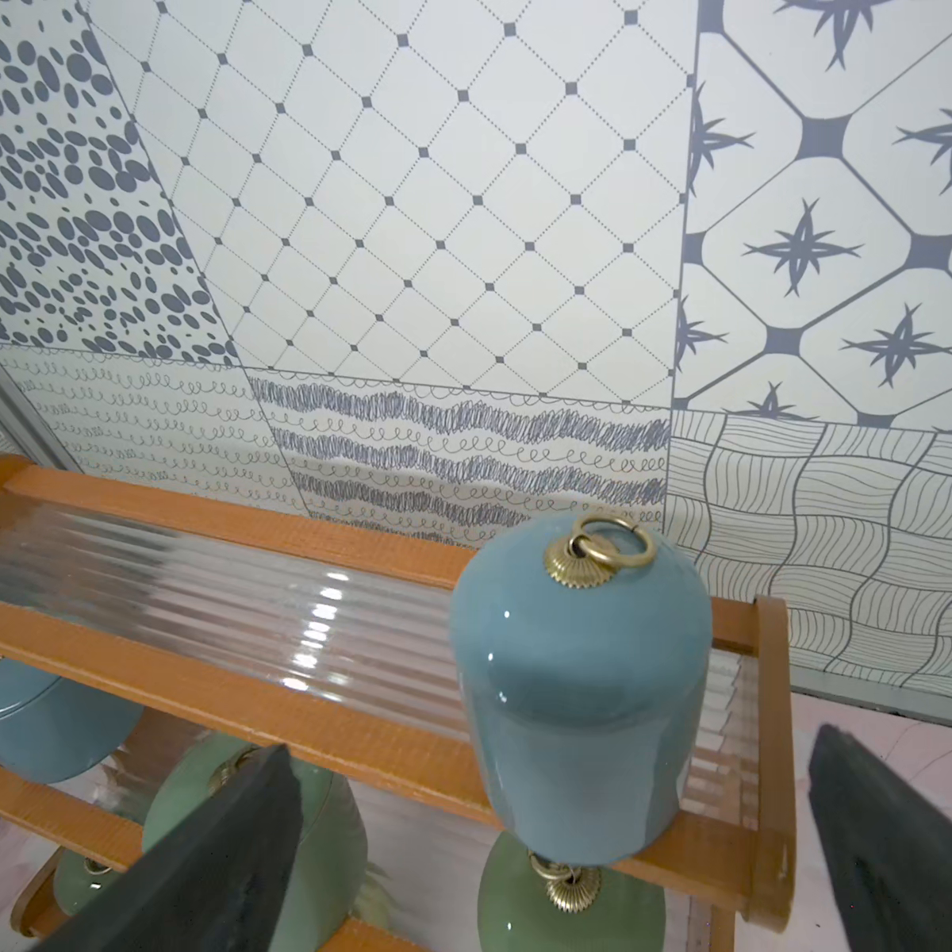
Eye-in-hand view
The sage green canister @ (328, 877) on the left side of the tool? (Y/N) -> Y
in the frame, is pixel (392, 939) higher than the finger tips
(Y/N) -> N
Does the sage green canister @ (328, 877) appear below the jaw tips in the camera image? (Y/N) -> Y
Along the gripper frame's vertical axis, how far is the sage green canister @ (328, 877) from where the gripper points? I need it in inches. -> down by 7.4 in
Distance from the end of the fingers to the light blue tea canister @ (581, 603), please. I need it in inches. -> 1.8 in
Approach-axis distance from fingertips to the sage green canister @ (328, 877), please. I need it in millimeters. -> 81 mm
